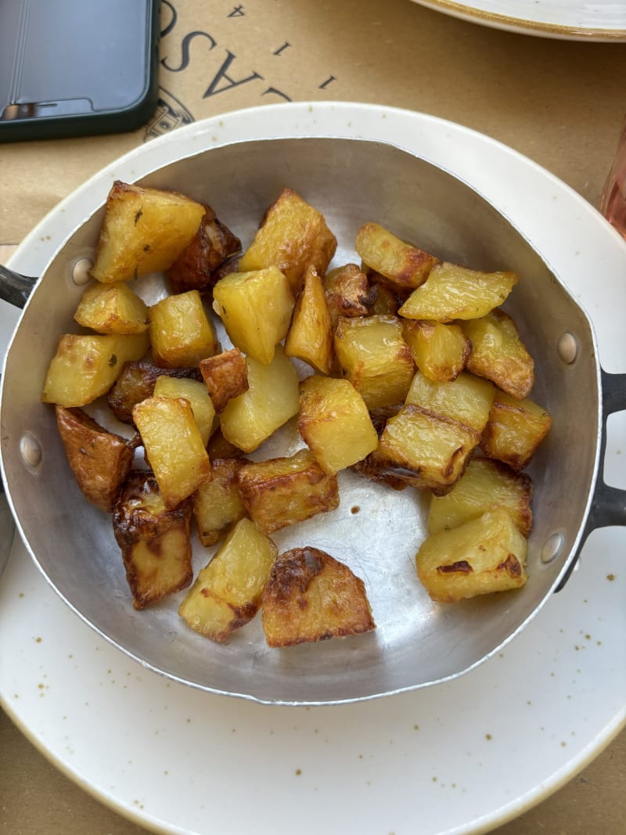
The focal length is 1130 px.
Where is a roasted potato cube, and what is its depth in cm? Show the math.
Position in the image: (151, 540)
Edges: (139, 470), (161, 599)
Size in the image = √((161 − 139)² + (599 − 470)²) = 131 px
True size ≈ 3.5 cm
Distance = focal length × true size / size in the image = 1130 × 3.5 / 131 = 30.2 cm
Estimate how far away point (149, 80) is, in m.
0.362
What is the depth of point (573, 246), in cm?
32.3
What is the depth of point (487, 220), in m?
0.313
